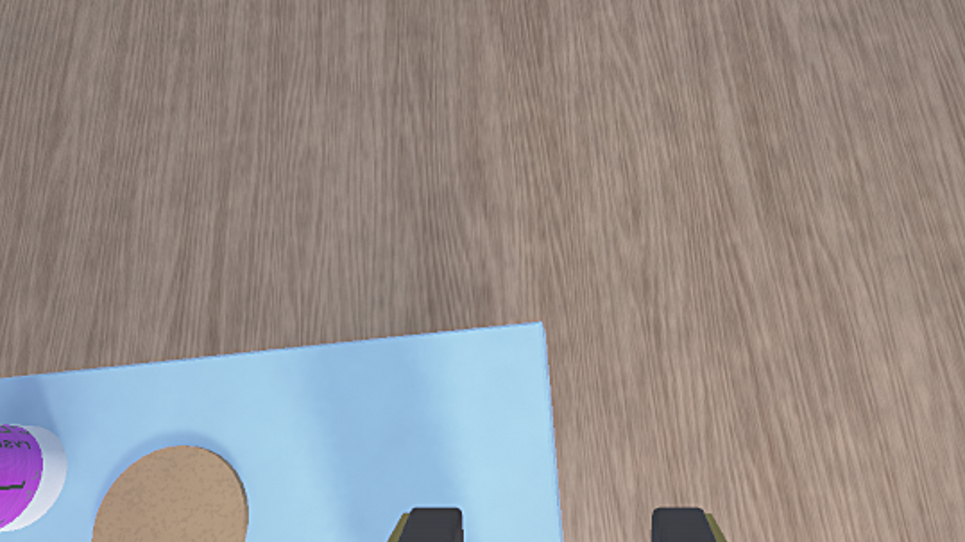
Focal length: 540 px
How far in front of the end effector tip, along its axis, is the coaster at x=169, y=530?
183 millimetres

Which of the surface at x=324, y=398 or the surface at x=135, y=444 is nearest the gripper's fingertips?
the surface at x=324, y=398

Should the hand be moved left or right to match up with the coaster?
left

